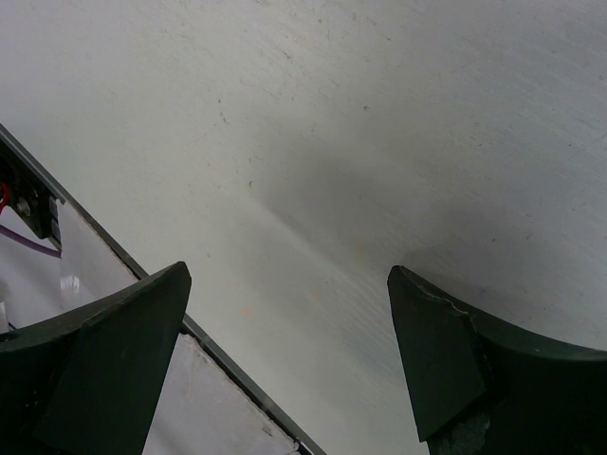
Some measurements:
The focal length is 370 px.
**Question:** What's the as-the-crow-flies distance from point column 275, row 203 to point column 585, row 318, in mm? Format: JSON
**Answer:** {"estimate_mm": 128}

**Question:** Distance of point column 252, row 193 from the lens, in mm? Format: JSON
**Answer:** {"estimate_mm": 185}

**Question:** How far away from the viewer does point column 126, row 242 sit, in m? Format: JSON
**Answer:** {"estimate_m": 0.285}

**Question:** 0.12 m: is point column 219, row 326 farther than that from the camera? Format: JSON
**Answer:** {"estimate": true}

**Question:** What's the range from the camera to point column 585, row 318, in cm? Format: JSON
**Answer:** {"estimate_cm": 11.9}

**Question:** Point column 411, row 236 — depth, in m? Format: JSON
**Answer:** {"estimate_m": 0.144}

